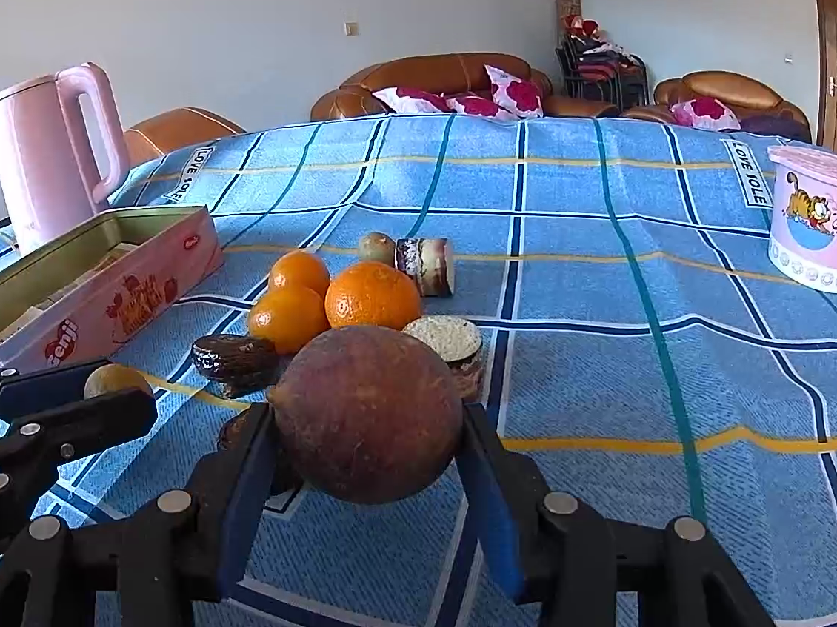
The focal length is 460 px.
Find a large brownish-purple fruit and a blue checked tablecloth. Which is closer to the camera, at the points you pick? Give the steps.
Large brownish-purple fruit: at (368, 414), depth ≈ 9.6 cm
Blue checked tablecloth: at (689, 304), depth ≈ 20.1 cm
Comparison: 9.6 < 20.1
Closer: large brownish-purple fruit
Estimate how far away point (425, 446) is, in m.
0.096
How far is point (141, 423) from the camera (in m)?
0.141
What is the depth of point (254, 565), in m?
0.125
